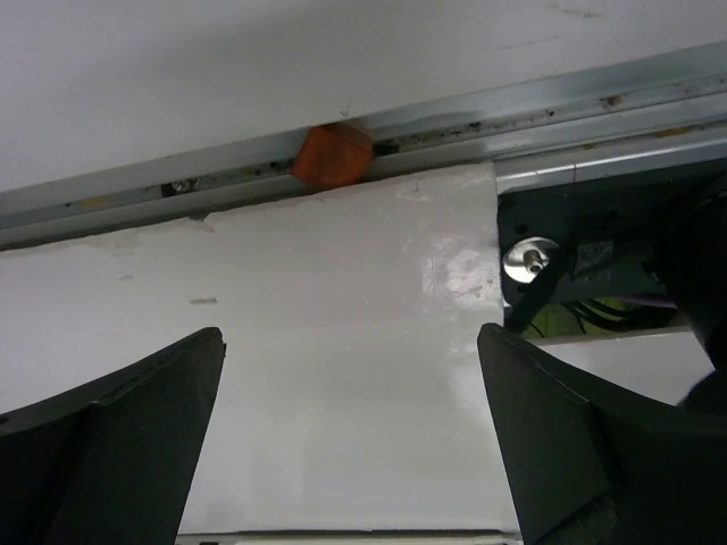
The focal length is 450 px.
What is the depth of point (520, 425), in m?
0.11
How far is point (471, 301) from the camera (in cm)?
25.6
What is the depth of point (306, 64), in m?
0.18
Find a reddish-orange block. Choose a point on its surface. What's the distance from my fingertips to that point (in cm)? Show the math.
Where the fingertips would meet: pixel (349, 334), depth ≈ 14.9 cm
Reddish-orange block: pixel (334, 158), depth ≈ 20.8 cm
Forward = object depth − fingertip depth = 20.8 − 14.9 = 5.9 cm
Right of the fingertips ≈ -0.9 cm
Down from the fingertips ≈ -7.4 cm
Straight-line distance = √(forward² + right² + down²) = √(5.9² + (-0.9)² + (-7.4)²) = 9.5 cm
